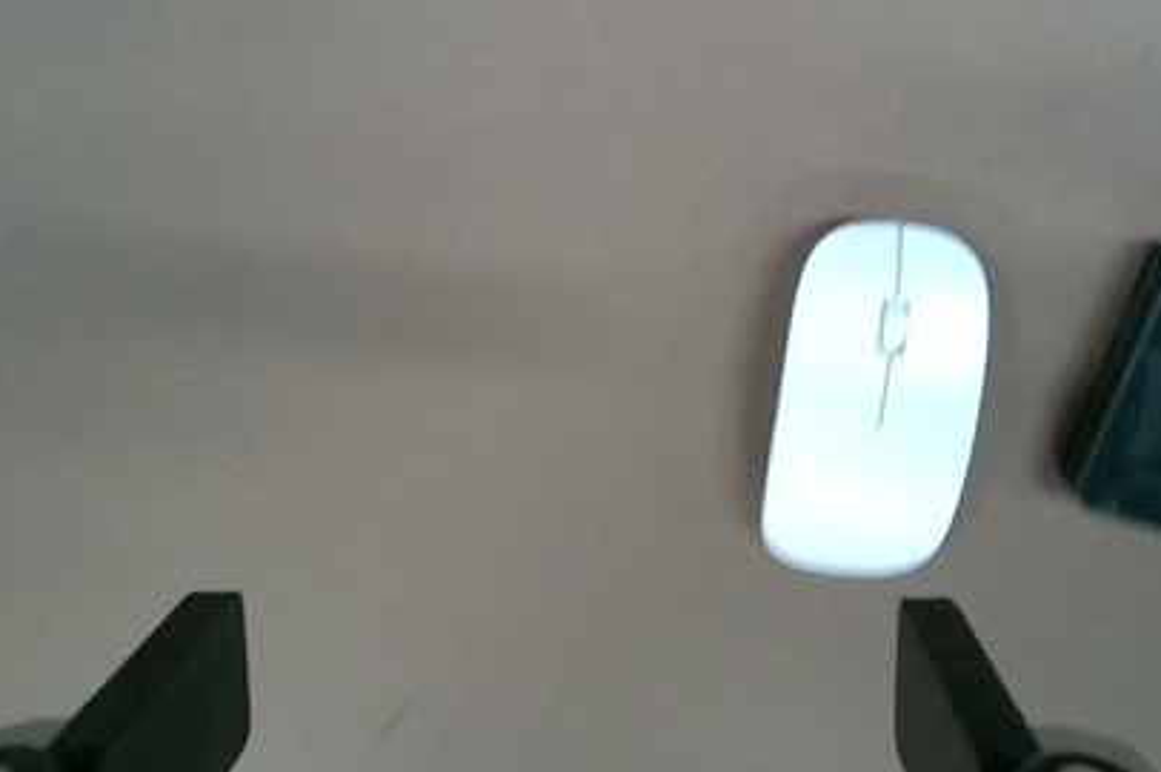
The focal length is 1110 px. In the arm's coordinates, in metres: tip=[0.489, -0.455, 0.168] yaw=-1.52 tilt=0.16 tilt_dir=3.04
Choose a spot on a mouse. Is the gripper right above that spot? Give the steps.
Mouse: at (882, 375)
Spot straight below the gripper: (618, 305)
Gap right in the image ≈ 0.073 m
Gap up in the image ≈ -0.013 m
Image right, in the arm's axes = (cos(yaw), sin(yaw)) = (cos(-1.52), sin(-1.52)) = (0.051, -0.999)
Image up, in the arm's axes = (-sin(yaw), cos(yaw)) = (0.999, 0.051)
Move = gap right × image right + gap up × image up = 0.073 × (0.051, -0.999) + (-0.013) × (0.999, 0.051) = (-0.009, -0.074) m
New position = tip + move = (0.489, -0.455) + (-0.009, -0.074) = (0.480, -0.529) m
Distance to move = √((-0.009)² + (-0.074)²) = 0.075 m
Lined up (within 0.02 m)? 0.075 ≥ 0.02, so no
